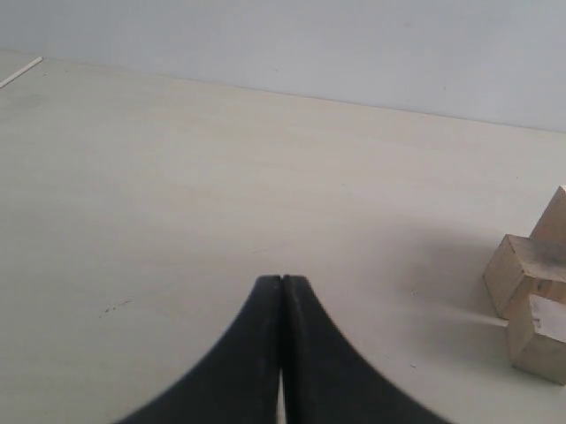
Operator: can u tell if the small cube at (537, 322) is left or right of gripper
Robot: Right.
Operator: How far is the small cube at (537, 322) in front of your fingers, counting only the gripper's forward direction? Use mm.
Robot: 151 mm.
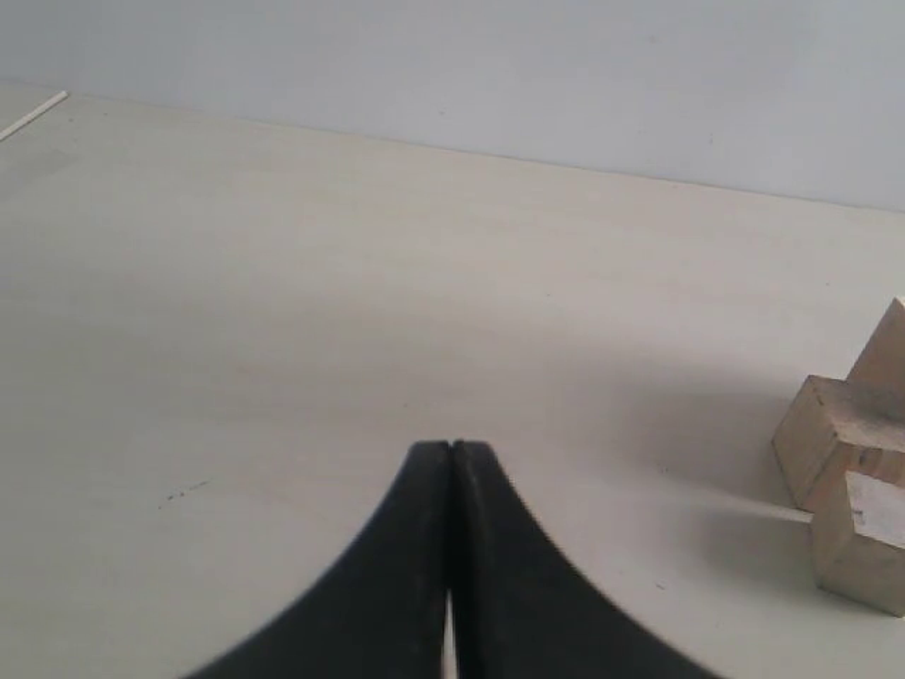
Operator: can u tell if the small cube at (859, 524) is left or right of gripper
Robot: Right.
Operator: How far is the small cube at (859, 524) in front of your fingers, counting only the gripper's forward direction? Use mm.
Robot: 146 mm.
